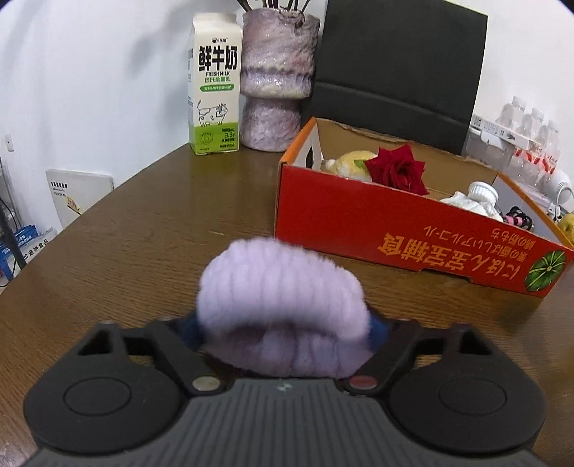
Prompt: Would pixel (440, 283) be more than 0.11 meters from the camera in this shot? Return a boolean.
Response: True

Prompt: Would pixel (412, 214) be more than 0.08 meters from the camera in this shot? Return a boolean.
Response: True

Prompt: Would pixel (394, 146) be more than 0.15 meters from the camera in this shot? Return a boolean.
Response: True

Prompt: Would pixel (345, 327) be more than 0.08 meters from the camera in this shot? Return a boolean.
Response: True

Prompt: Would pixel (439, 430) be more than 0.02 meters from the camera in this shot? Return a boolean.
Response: True

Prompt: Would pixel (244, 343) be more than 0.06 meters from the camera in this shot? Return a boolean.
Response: True

